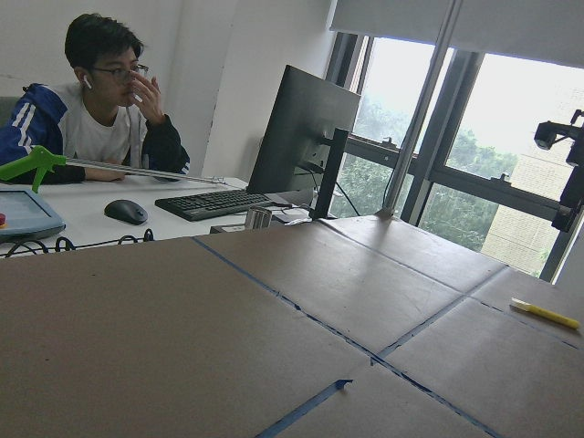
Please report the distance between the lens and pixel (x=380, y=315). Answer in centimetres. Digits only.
67.6
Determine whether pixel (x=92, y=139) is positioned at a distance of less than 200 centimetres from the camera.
yes
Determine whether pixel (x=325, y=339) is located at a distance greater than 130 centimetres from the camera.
no
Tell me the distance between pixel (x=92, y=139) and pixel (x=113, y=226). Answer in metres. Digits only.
0.475
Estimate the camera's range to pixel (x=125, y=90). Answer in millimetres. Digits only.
1249
